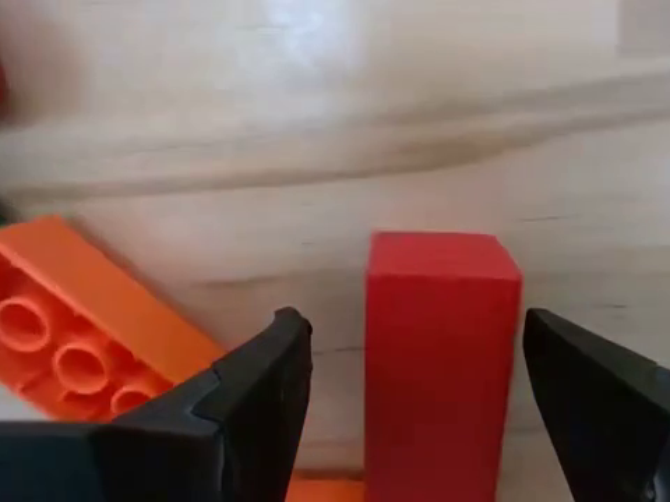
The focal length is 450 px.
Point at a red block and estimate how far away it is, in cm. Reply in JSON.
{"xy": [441, 349], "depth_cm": 8.8}
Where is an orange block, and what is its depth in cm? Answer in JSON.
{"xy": [62, 328], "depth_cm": 10.2}
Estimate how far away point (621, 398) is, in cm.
6.9
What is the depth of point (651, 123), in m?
0.101
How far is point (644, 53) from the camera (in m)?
0.097
